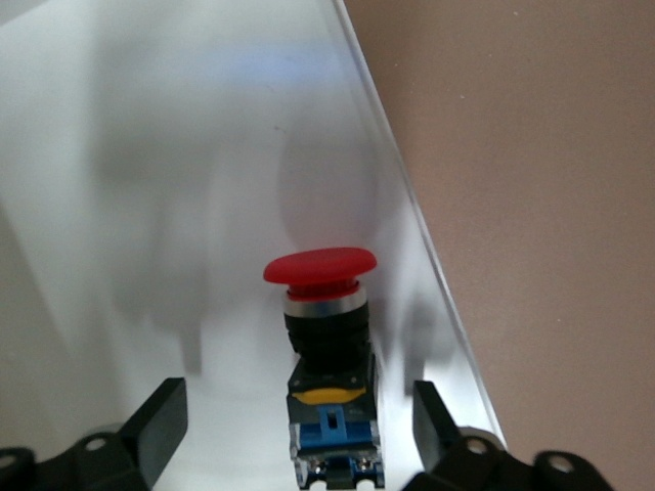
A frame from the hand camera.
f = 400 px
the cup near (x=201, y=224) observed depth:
no cup in view
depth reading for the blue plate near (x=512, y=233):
no blue plate in view
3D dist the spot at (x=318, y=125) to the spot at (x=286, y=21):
39 millimeters
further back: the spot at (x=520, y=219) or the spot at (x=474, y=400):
the spot at (x=520, y=219)
